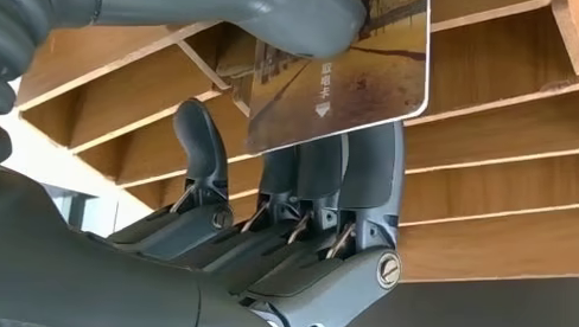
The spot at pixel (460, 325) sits 26.7 centimetres from the camera.
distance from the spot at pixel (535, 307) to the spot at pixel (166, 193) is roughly 19.5 centimetres
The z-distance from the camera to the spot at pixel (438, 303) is 28.0 centimetres.
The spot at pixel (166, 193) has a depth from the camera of 25.4 centimetres.
